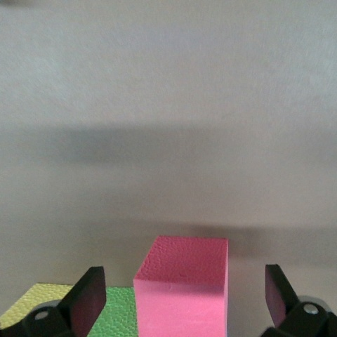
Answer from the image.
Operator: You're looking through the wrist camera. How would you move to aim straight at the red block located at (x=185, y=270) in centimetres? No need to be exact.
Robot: left by 0 centimetres / down by 1 centimetre
